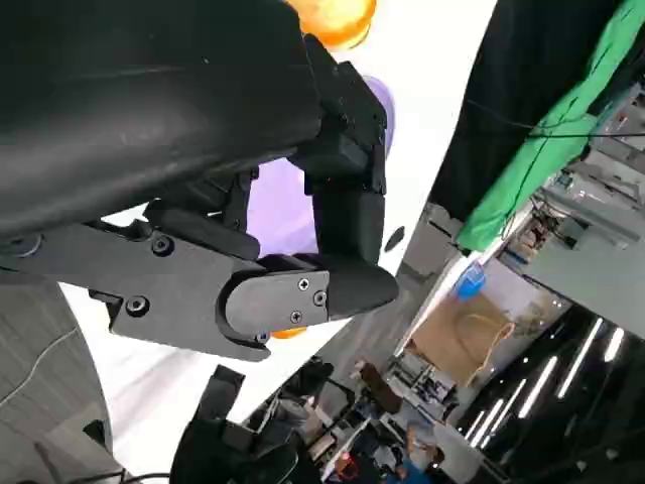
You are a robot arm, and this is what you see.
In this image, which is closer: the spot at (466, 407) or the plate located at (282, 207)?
plate located at (282, 207)
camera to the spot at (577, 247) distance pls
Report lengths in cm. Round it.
115
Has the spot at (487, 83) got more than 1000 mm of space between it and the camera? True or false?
False.
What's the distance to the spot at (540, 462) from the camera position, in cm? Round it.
366
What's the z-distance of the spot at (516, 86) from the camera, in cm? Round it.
65
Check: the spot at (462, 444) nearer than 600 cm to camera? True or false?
True.
